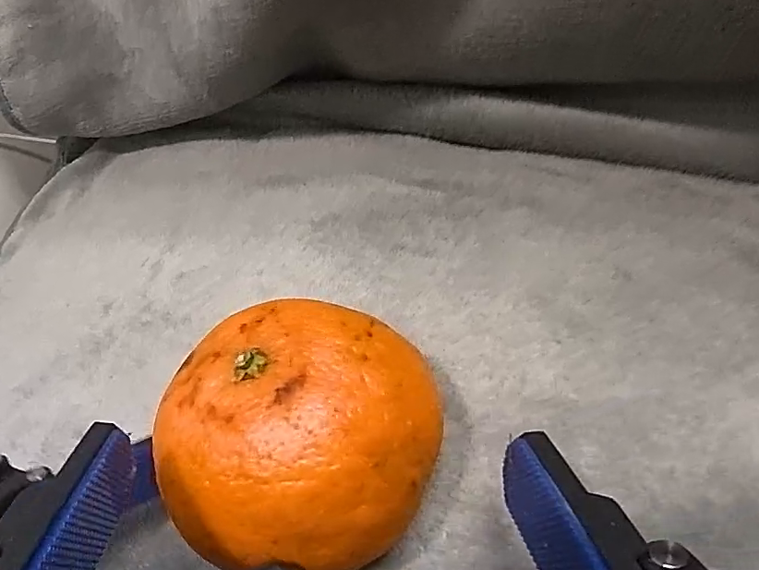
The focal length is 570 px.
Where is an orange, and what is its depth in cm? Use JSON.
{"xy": [298, 429], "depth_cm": 11.3}
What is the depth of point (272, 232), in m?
0.222
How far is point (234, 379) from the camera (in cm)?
12.4
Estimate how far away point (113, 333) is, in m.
0.242
